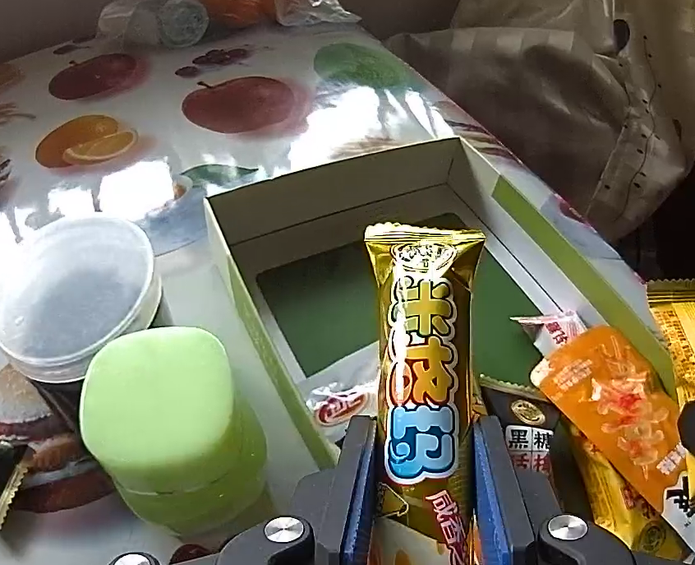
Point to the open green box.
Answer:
[250, 279]

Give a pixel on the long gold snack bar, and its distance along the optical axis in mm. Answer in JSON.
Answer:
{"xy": [427, 410], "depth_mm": 110}

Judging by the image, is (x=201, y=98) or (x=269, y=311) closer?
(x=269, y=311)

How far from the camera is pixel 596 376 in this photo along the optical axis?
190mm

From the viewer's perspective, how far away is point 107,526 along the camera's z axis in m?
0.162

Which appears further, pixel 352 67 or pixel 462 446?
pixel 352 67

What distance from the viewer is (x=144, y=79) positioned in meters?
0.372

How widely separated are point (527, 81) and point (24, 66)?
0.560 metres

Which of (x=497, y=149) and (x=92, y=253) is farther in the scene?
(x=497, y=149)

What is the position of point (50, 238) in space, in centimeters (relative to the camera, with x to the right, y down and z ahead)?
(-11.7, -1.8, 17.3)

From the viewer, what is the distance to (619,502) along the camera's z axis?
6.24 inches

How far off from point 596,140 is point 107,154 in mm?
532

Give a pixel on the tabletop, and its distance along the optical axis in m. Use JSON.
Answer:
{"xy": [12, 147], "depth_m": 0.308}

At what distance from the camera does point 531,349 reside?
0.740 ft

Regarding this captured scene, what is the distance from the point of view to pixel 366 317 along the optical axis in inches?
9.09

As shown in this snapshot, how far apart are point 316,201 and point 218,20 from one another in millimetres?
279

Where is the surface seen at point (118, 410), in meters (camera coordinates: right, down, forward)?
(-0.066, 0.035, 0.129)

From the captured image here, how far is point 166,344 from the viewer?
146 mm

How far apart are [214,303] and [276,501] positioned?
9.8cm

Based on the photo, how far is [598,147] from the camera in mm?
550
